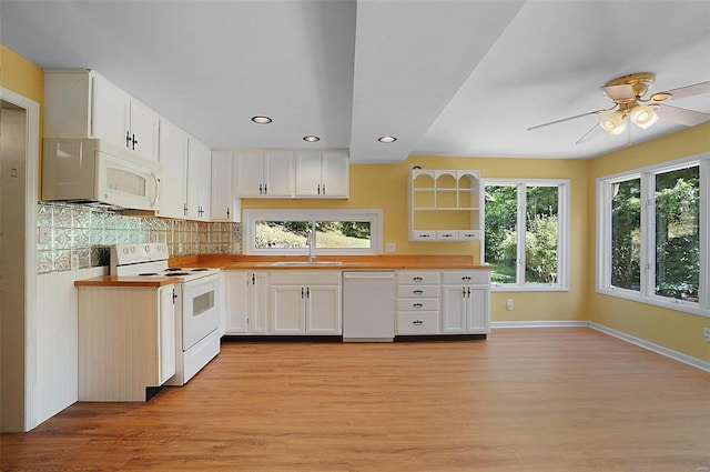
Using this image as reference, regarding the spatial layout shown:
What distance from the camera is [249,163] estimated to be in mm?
4125

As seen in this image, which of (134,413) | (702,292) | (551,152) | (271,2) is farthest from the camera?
(551,152)

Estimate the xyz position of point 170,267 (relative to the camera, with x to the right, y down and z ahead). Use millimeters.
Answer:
(-1899, 319, 3609)

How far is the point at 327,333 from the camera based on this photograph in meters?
3.80

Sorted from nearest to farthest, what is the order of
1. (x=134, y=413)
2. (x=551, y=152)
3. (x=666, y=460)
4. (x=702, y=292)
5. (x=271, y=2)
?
(x=271, y=2)
(x=666, y=460)
(x=134, y=413)
(x=702, y=292)
(x=551, y=152)

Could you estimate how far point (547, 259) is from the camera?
463 centimetres

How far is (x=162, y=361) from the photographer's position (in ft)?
8.08

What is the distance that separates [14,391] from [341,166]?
3268 millimetres

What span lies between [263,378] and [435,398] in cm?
137

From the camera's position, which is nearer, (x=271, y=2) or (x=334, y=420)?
(x=271, y=2)

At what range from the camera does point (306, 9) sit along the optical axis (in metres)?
1.55

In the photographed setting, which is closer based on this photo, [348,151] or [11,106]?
[11,106]

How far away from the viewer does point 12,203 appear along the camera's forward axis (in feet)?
6.70

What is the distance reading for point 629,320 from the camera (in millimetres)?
3928

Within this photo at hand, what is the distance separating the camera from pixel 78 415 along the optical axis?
2246 mm

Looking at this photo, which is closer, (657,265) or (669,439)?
(669,439)

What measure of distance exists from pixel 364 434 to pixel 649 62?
2.77m

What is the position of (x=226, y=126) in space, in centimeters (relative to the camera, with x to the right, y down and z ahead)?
(-118, -101, 324)

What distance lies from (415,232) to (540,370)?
1886 millimetres

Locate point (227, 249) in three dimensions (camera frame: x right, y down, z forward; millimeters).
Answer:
(-1578, 165, 4359)

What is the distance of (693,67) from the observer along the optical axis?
2150 mm

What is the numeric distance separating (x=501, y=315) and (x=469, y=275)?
1.04 metres

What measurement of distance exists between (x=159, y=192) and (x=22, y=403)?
62.4 inches
